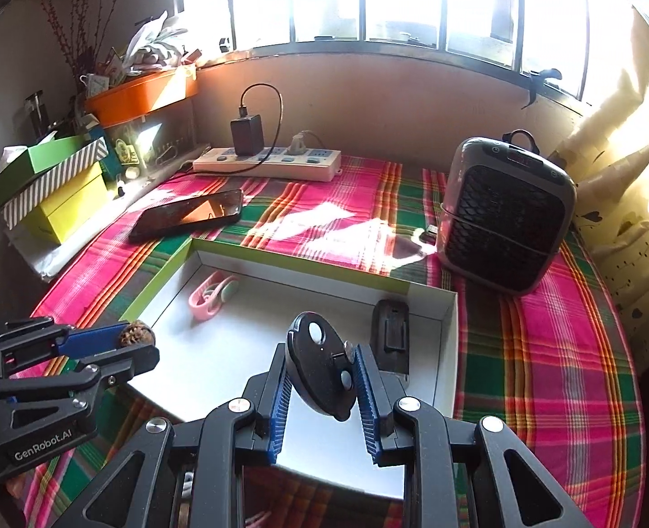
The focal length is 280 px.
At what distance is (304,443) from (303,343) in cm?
9.5

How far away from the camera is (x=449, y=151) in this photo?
439 millimetres

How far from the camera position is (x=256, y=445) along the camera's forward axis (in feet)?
0.207

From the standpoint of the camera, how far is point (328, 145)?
0.518 m

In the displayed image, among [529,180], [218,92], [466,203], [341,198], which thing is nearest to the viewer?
[529,180]

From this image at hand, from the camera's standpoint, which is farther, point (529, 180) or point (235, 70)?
point (235, 70)

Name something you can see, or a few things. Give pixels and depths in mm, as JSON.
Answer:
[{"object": "orange tray", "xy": [141, 93], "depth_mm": 359}, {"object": "black oval disc", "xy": [319, 367], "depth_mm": 98}, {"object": "walnut", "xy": [137, 334], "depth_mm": 138}]

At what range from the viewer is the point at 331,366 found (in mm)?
103

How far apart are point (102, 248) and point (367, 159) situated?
0.451 m

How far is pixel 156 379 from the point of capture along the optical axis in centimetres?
17.4

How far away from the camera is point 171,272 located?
0.739 ft

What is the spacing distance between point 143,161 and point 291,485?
605mm

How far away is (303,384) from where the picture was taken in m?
0.091

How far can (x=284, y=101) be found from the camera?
489 mm

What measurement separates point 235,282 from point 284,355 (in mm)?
147

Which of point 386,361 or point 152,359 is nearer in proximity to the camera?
point 152,359

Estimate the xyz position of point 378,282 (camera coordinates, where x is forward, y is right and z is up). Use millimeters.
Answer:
(208, 41, -14)

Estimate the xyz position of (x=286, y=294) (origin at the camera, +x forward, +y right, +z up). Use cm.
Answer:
(23.6, -3.2, -2.6)
